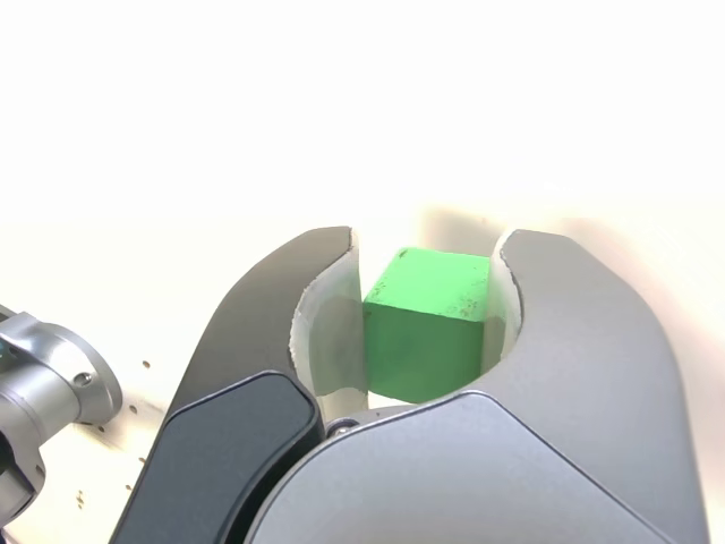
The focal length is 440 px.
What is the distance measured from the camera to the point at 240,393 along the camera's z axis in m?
0.07

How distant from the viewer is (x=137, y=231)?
0.966 ft

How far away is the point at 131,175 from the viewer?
0.902 feet

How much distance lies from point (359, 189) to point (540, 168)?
0.09 m

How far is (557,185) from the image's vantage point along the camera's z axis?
7.54 inches

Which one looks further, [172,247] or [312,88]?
[172,247]

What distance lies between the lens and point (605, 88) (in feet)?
0.56

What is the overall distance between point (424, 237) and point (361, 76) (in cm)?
8.2

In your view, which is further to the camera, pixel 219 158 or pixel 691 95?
pixel 219 158

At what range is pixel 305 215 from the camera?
0.800 ft

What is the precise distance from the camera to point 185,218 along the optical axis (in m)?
0.28

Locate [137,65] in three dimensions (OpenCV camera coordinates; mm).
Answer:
(-122, -114, 240)

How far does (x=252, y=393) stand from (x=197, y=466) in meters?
0.01

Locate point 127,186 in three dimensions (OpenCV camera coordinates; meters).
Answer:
(-0.148, -0.055, 0.281)

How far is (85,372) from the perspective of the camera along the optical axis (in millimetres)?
366

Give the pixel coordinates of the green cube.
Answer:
(428, 322)

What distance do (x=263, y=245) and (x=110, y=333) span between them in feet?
0.60
